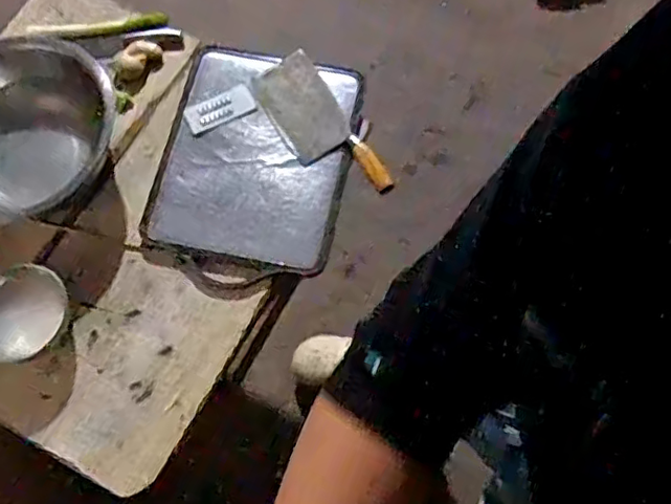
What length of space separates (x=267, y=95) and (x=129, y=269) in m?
0.363

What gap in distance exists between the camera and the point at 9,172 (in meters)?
0.986

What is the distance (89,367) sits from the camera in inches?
36.72

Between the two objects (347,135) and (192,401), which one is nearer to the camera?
(192,401)

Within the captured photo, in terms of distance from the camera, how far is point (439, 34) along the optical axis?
1713 millimetres

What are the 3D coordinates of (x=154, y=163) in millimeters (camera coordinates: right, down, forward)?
(-298, -145, 1025)

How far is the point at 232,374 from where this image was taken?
3.101 ft

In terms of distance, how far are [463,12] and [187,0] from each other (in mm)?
784

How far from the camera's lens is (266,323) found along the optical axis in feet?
3.188

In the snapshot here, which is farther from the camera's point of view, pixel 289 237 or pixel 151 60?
pixel 151 60

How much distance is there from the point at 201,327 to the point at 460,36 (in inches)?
46.57

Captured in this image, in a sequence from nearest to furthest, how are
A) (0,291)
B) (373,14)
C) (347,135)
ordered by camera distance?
(0,291) < (347,135) < (373,14)

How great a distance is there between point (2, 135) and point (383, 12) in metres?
1.079

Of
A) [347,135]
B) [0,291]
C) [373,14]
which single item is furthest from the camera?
[373,14]

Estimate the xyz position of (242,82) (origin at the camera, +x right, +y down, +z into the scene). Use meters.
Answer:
(-0.157, -0.286, 1.048)

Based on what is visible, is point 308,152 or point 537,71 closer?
point 308,152

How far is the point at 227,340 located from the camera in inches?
37.09

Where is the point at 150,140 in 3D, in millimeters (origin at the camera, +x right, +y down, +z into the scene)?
(-308, -185, 1037)

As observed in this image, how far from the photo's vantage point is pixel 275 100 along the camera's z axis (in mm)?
1040

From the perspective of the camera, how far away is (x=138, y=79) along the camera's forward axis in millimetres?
1083

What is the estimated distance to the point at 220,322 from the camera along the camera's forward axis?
3.121ft

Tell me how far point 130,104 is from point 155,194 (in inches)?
7.27

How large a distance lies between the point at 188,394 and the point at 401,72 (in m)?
1.089
